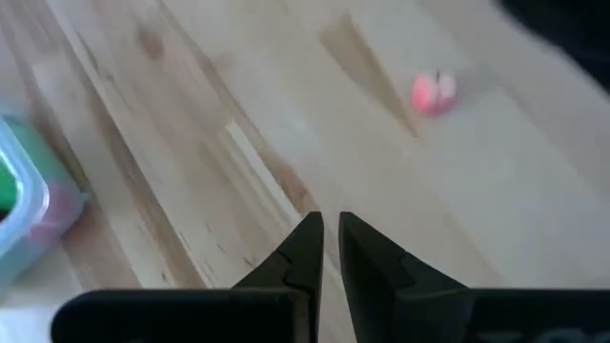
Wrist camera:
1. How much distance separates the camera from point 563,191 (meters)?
Around 0.210 meters.
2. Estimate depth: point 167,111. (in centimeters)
Around 26.0 centimeters.
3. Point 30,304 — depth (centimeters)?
Around 24.6 centimeters.
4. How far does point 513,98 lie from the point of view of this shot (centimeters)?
Around 22.5 centimeters.
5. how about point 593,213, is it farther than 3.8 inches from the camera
Yes.
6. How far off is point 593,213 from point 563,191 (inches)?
Around 0.9 inches.
